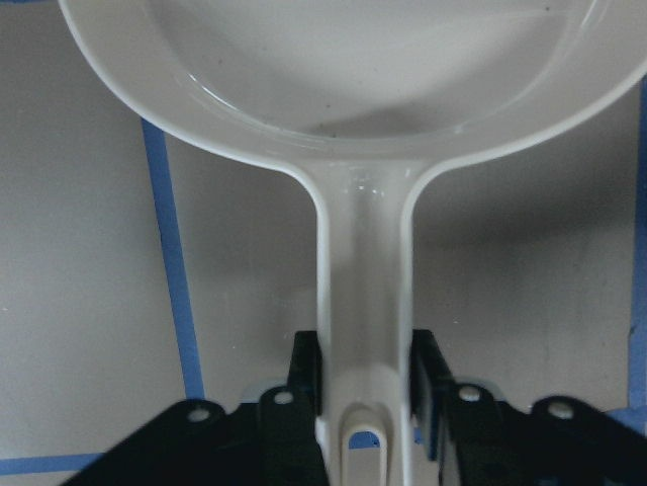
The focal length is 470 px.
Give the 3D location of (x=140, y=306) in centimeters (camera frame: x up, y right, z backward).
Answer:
(-3.3, -9.8, -24.1)

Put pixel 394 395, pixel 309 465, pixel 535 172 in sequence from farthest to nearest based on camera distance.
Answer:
pixel 535 172 → pixel 394 395 → pixel 309 465

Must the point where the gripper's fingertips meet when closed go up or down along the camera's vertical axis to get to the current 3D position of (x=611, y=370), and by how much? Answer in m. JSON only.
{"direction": "down", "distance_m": 0.030}

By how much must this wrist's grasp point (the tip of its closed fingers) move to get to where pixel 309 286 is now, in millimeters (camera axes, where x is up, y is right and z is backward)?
(16, -23, -80)

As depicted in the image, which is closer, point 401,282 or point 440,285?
point 401,282

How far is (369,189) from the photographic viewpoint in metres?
0.159

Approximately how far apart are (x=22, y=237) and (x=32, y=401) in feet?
0.291

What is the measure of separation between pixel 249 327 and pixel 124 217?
8.2 cm

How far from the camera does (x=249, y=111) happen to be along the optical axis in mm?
205

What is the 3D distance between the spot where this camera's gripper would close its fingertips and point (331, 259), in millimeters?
35

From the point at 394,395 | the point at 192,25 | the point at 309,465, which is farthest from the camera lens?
the point at 192,25

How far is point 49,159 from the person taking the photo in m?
0.226

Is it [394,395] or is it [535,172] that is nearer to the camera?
[394,395]

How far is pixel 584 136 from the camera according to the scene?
0.227m

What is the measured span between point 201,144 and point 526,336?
189mm

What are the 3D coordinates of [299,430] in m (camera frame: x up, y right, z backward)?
(-0.035, -0.006, -0.088)

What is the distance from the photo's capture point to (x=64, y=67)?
0.218 m

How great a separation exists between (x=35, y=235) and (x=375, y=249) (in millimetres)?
177

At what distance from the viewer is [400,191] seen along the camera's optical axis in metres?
0.156

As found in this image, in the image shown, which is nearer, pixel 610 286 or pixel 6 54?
pixel 6 54

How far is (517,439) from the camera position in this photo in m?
0.085

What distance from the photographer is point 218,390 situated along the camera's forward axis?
250 mm

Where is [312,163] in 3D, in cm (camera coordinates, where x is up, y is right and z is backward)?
(2.6, -0.6, -15.7)

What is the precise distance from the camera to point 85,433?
254mm

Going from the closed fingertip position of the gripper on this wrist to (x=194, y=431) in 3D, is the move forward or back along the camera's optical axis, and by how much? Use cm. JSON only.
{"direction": "back", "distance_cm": 6.2}

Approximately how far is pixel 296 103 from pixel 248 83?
2.2cm

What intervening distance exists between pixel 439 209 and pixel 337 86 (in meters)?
0.077
